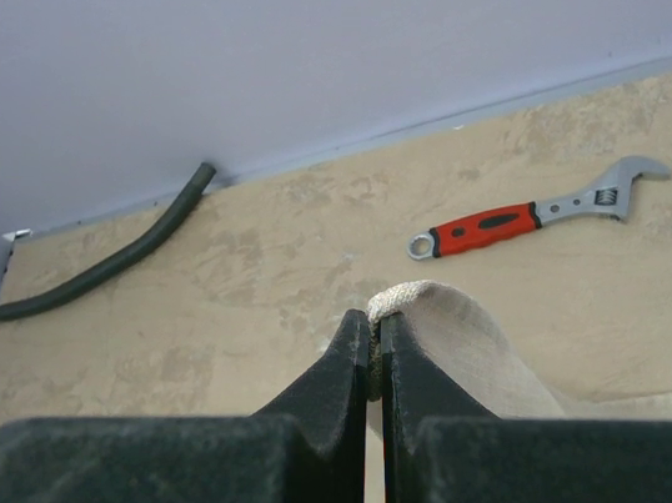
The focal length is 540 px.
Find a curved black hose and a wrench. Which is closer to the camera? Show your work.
Curved black hose: at (23, 308), depth ~ 72.5 cm
Wrench: at (486, 227), depth ~ 53.6 cm
Compare the depths: 53.6 < 72.5
Answer: wrench
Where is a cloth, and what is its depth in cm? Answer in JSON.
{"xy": [465, 342], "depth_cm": 17.1}
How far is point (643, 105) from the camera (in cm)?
54.8
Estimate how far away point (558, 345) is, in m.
0.477
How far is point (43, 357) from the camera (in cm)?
69.8
